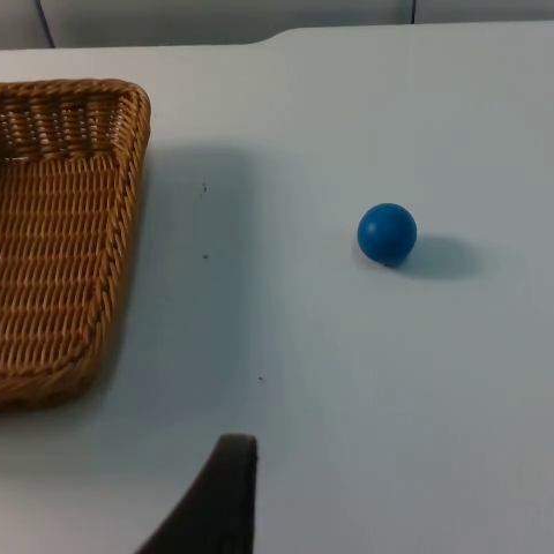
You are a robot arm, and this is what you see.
Q1. Between the basket near (25, 231) and the ball near (386, 233), how far is it?
A1. The distance separating the ball and the basket is roughly 27.5 cm.

Q2. Can you estimate how wide the ball actually is?
A2. The true width of the ball is 4.3 cm.

Q3. Need depth of the ball from the camera.
A3. Along the camera's viewing axis, the ball is 49.6 cm out.

